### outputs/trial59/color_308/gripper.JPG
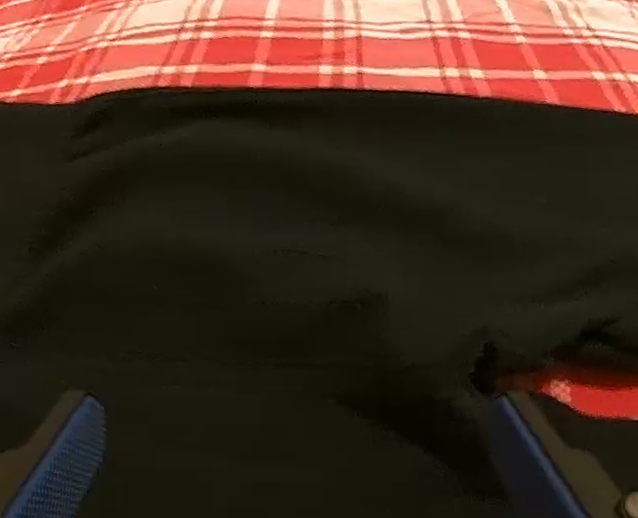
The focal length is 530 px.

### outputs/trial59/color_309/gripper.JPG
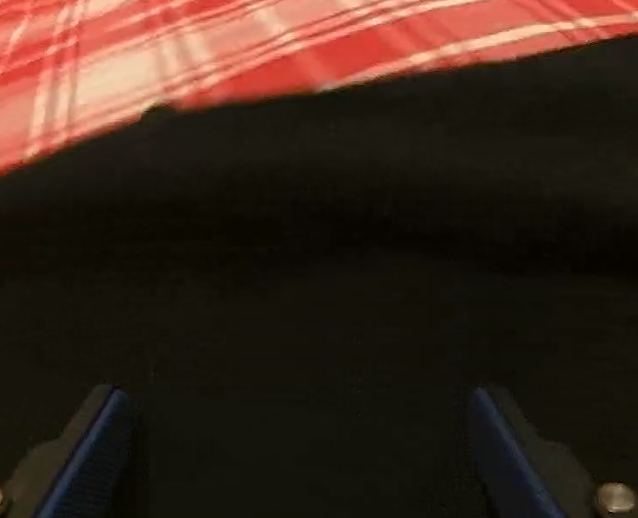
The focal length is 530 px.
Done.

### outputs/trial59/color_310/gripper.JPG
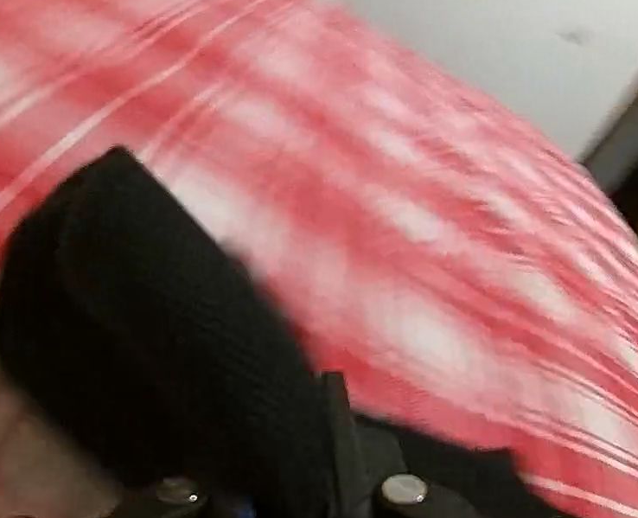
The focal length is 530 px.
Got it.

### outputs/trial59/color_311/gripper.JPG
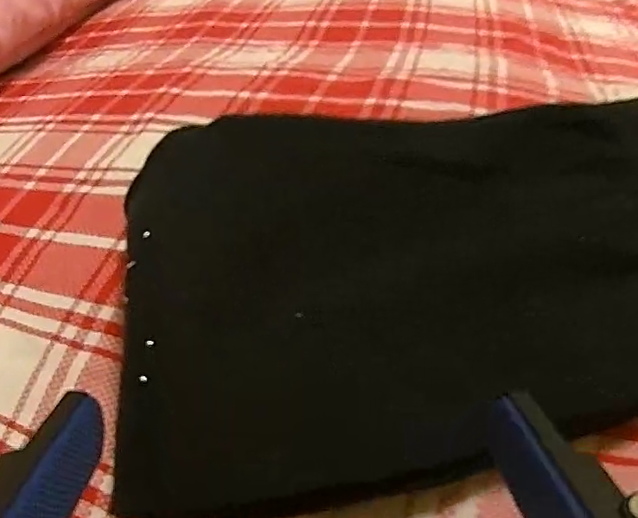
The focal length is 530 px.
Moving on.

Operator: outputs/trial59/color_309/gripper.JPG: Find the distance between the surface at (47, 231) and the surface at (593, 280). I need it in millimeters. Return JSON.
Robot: {"result_mm": 150}
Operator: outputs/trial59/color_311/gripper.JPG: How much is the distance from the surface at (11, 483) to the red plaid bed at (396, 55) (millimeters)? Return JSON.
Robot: {"result_mm": 408}
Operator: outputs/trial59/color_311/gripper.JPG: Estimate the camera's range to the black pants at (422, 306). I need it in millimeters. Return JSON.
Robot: {"result_mm": 175}
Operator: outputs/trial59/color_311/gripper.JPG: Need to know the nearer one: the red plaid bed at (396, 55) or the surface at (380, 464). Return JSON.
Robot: {"result": "surface at (380, 464)"}
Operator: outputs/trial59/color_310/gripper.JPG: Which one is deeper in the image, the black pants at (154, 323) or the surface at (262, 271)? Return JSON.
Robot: {"result": "surface at (262, 271)"}
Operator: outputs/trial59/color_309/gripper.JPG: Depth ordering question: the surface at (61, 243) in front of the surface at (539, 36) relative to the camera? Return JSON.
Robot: {"result": true}
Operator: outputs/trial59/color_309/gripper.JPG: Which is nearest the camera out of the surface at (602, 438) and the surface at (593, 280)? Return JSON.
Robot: {"result": "surface at (602, 438)"}
